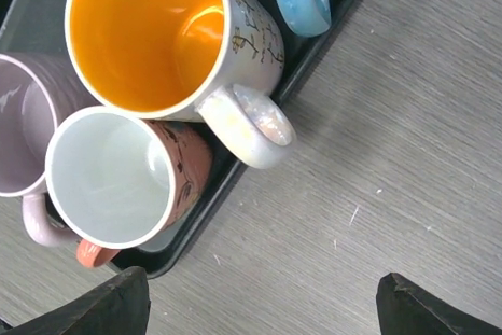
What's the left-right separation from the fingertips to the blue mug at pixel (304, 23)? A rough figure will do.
right: 0.02 m
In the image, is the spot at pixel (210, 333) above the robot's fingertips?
no
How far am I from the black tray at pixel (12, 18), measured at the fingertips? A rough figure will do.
0.35 m
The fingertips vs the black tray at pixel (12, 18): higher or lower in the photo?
lower
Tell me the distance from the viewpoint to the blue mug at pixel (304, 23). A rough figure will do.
0.25 m
